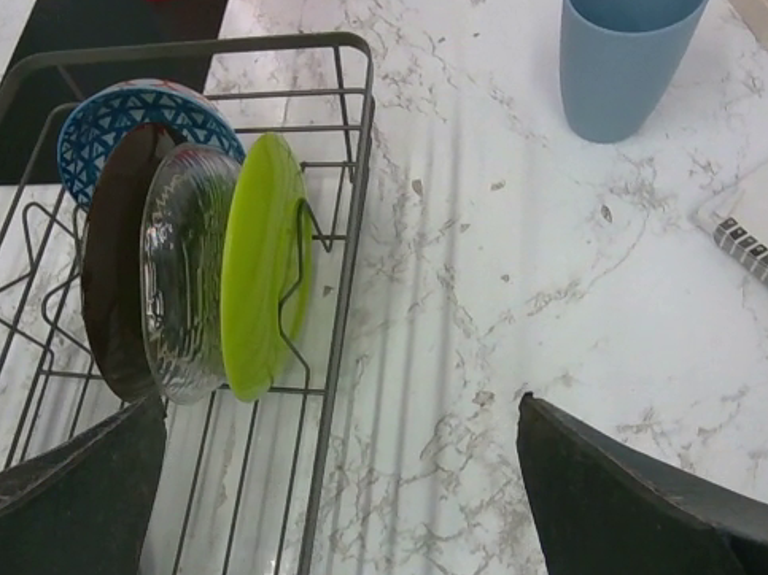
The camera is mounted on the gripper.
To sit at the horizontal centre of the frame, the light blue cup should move left.
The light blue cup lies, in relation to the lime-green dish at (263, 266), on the right side of it in the image.
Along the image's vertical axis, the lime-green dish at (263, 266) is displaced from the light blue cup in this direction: down.
